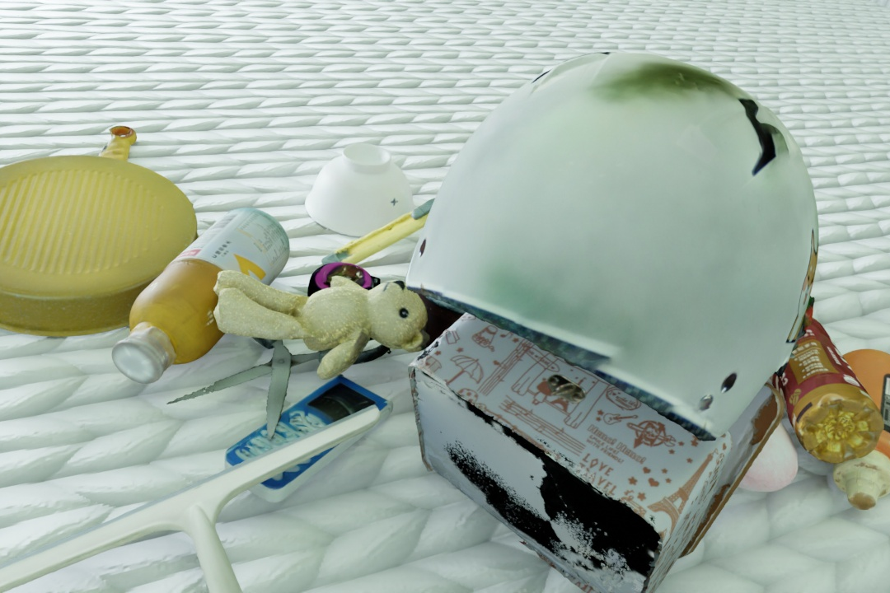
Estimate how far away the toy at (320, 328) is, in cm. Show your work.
Endpoints: (214, 319), (425, 331)
Real size ≈ 15.4 cm
Size in the image = √((425 - 214)² + (331 - 319)²) = 211 px
Focal length ≈ 760 px
Depth = focal length × real size / size in the image = 760 × 15.4 / 211 = 55.5 cm
